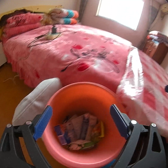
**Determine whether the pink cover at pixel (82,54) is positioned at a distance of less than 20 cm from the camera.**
no

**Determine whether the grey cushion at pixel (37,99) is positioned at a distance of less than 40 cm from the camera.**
yes

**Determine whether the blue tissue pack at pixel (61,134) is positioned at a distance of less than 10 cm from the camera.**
no

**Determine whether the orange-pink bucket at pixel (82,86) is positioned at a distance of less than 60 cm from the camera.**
yes

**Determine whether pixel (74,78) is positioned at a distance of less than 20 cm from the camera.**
no

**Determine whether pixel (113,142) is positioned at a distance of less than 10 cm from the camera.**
no

